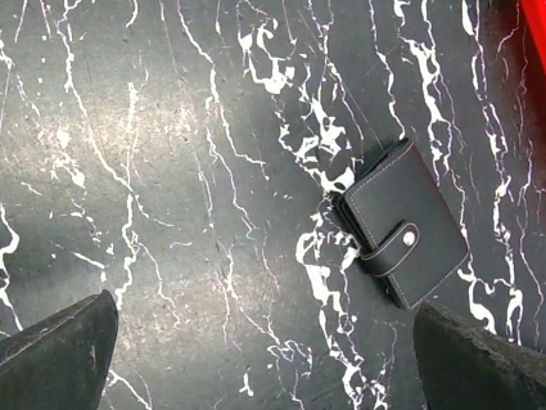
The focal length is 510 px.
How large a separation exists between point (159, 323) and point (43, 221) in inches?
3.38

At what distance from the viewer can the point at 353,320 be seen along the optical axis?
35.5 cm

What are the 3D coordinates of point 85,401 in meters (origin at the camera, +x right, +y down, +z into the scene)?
(-0.047, 0.049, 0.122)

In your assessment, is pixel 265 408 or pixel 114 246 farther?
pixel 265 408

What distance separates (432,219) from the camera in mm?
368

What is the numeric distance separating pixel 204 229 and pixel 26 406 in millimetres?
212

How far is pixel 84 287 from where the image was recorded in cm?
27.1

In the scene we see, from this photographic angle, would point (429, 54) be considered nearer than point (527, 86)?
Yes

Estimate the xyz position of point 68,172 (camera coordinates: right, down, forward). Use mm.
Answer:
(-109, -17, 268)

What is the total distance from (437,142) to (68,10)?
26.8 centimetres

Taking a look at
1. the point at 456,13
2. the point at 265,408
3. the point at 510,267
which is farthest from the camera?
the point at 510,267

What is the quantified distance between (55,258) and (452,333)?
8.50 inches

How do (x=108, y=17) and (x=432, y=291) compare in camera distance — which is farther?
(x=432, y=291)

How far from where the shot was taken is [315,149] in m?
0.34

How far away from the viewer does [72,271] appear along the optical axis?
0.879 feet

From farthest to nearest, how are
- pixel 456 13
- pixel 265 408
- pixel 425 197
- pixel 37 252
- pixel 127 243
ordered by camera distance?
pixel 456 13 > pixel 425 197 > pixel 265 408 > pixel 127 243 > pixel 37 252

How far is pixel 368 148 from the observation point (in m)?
0.36

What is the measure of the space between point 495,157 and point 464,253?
9.2cm

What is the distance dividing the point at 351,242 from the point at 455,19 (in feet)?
0.64

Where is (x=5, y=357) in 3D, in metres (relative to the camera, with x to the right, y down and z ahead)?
(-0.052, 0.029, 0.094)

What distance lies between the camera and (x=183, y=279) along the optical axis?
297 mm

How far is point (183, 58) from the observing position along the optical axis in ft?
0.98

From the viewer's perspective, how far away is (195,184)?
0.30 m
